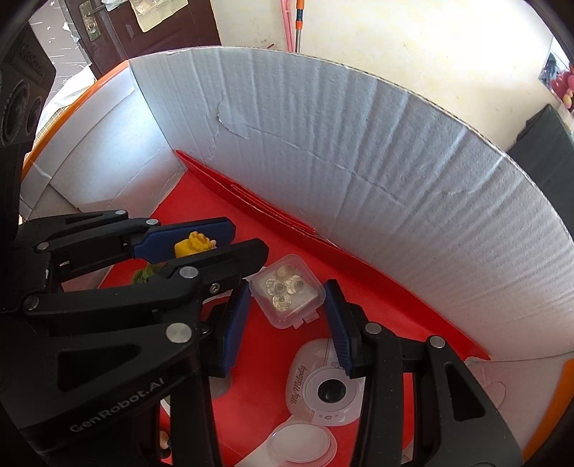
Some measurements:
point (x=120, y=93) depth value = 85 mm
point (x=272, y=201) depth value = 125 mm
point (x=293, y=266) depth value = 120 mm
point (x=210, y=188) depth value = 159 mm
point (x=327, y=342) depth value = 107 mm
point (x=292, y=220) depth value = 127 mm
